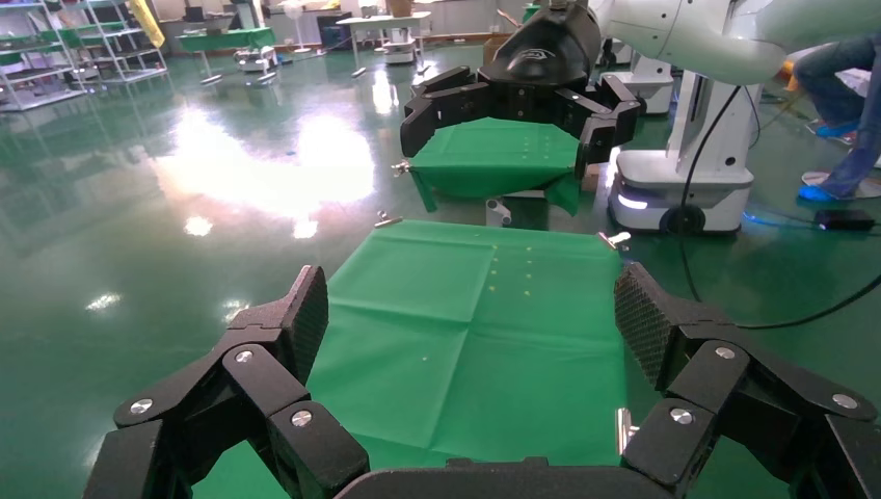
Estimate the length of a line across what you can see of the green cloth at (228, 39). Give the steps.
Actual size ≈ 126.5 cm
Edge pixels: (182, 44), (274, 36)
Size in pixels = √((274 - 182)² + (44 - 36)²) = 92 px
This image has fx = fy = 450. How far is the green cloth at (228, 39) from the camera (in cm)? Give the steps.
Distance from the camera = focal length × actual size / size in pixels = 450 × 126.5 / 92 = 618.8 cm
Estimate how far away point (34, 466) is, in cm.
133.5
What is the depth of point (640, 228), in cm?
212.6
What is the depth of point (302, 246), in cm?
234.3
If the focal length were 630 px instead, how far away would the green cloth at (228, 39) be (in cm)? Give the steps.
Distance from the camera = focal length × actual size / size in pixels = 630 × 126.5 / 92 = 866.2 cm
